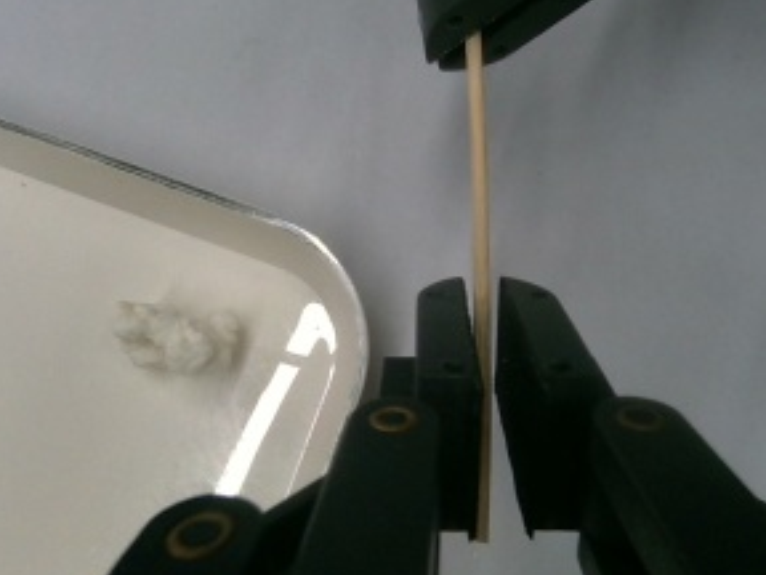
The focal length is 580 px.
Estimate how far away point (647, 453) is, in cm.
6.1
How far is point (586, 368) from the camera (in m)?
0.08
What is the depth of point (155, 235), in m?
0.14
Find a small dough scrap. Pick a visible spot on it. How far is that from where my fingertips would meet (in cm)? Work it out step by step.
Where the fingertips would meet: at (469, 331), depth ≈ 11.4 cm
Small dough scrap: at (168, 342), depth ≈ 12.4 cm
Ahead = object depth - fingertip depth = 12.4 - 11.4 = 1.0 cm
Right of the fingertips ≈ -6.4 cm
Down from the fingertips ≈ 0.3 cm
Distance = sqrt(ahead^2 + right^2 + down^2) = sqrt(1.0^2 + (-6.4)^2 + 0.3^2) = 6.5 cm
